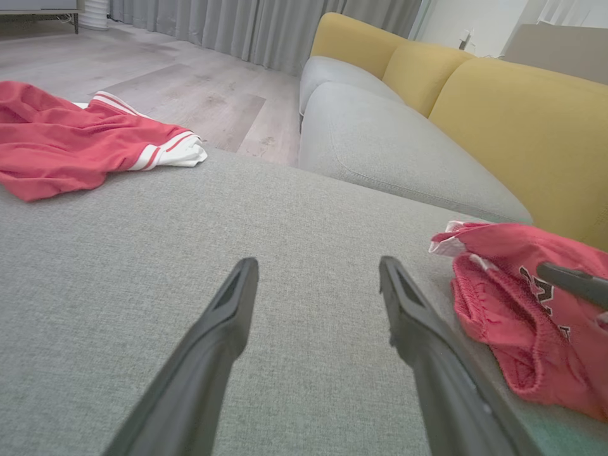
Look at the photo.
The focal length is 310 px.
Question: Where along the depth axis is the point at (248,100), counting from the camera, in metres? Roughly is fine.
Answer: 2.13 metres

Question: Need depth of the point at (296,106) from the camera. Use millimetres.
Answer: 2372 millimetres

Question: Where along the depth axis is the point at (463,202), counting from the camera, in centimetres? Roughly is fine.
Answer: 67 centimetres

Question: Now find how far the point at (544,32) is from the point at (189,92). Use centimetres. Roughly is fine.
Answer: 187 centimetres

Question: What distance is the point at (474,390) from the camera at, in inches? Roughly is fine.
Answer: 2 inches

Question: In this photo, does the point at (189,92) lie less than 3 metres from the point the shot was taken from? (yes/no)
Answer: yes

